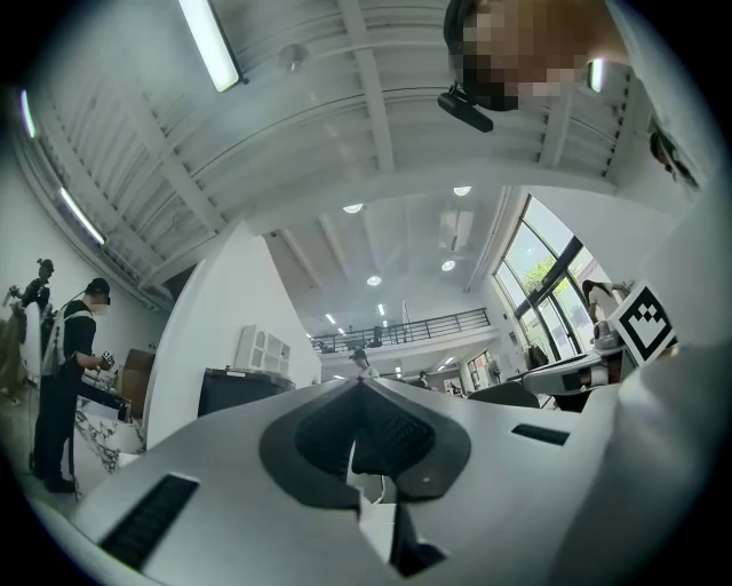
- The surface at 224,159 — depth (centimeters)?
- The camera is 107.8 centimeters from the surface at 224,159.
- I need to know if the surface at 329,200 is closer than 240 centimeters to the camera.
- Yes
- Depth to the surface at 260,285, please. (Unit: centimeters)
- The surface at 260,285 sits about 271.9 centimeters away.
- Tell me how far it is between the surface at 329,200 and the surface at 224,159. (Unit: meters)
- Best guess: 1.098 meters.
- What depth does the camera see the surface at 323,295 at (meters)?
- Its depth is about 7.414 meters.
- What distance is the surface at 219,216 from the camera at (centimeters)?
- 148.8 centimeters.
